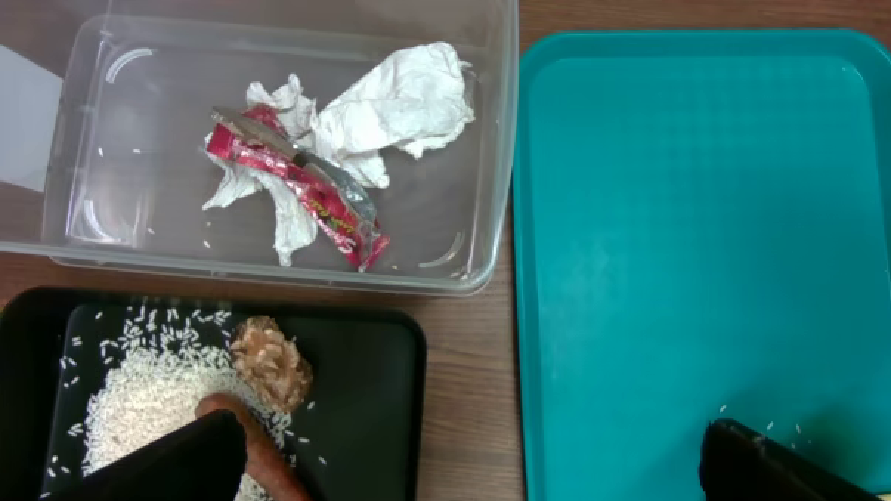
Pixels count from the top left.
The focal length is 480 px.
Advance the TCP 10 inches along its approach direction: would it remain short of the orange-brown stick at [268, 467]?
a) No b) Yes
a
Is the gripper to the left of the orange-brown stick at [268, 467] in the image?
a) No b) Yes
a
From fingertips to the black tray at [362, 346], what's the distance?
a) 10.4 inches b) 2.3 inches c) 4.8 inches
a
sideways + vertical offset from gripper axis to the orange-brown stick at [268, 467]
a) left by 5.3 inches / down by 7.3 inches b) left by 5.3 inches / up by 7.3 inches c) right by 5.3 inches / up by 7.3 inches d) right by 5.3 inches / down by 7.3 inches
a
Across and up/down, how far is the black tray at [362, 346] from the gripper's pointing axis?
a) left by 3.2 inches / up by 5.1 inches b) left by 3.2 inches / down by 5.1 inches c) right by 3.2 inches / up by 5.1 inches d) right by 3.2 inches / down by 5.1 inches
b
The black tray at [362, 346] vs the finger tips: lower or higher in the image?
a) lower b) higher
b
